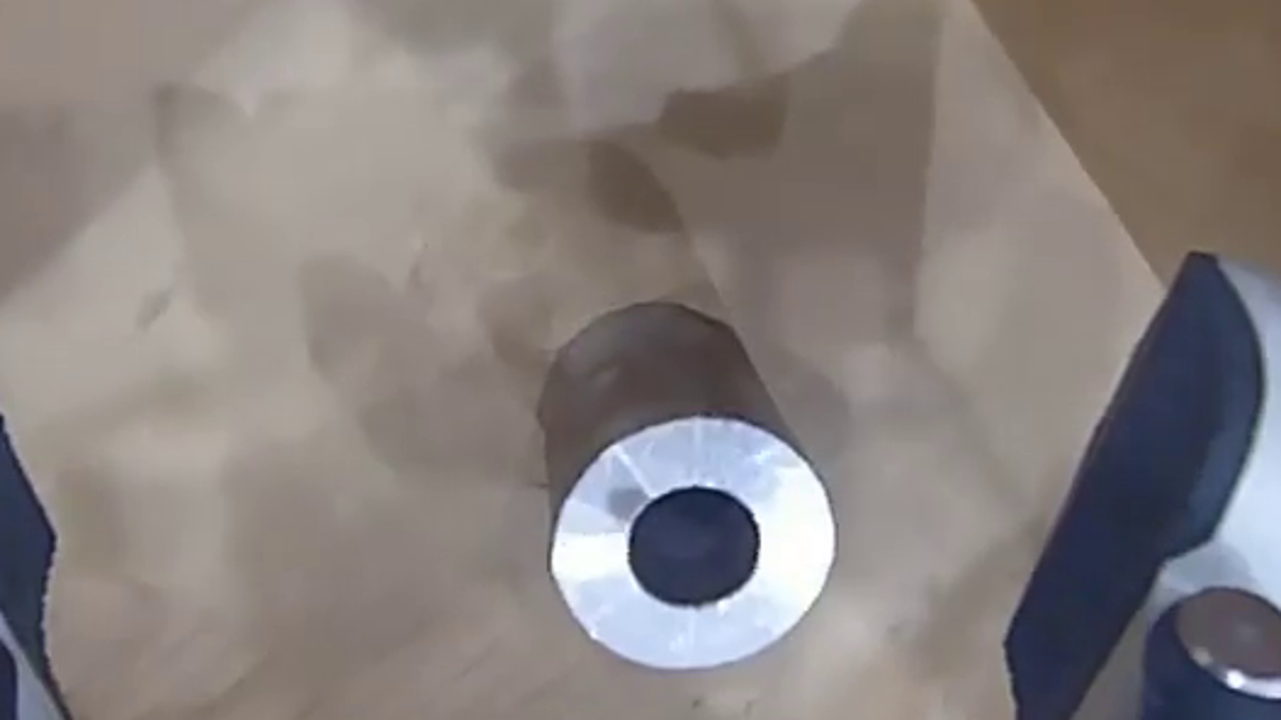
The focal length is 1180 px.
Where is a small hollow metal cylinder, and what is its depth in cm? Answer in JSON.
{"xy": [689, 536], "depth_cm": 16.8}
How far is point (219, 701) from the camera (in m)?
0.22
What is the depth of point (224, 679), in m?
0.21
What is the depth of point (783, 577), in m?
0.17
